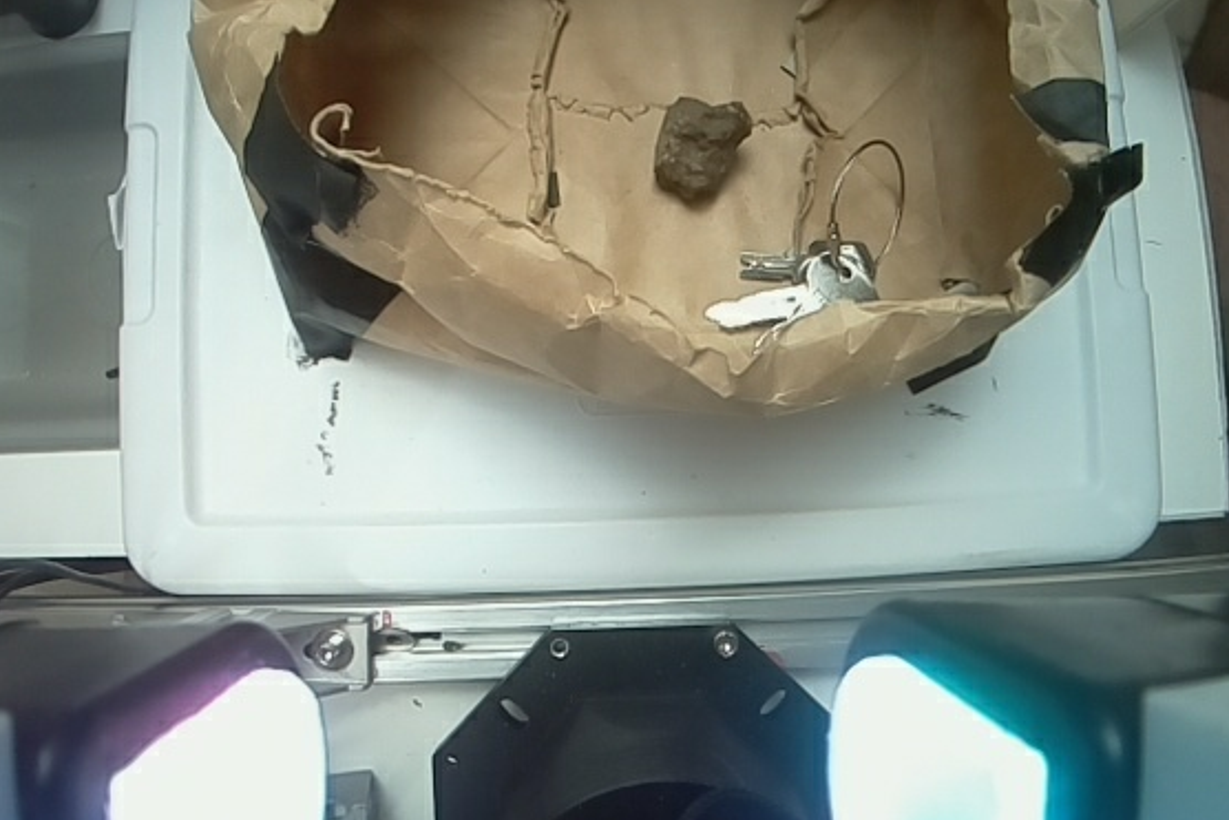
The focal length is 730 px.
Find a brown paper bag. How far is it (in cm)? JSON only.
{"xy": [542, 326], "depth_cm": 17.1}
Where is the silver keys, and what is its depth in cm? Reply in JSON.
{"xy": [803, 290], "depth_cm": 28.2}
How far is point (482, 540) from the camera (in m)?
0.283
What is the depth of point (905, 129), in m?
0.286
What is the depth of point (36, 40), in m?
0.309
